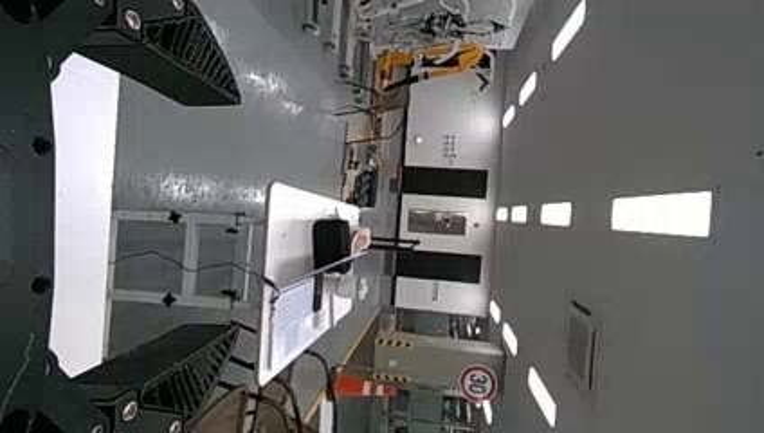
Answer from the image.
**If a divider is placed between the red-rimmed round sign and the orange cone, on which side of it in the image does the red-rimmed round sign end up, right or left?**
right

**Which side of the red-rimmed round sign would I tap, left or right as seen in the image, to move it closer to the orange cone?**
right

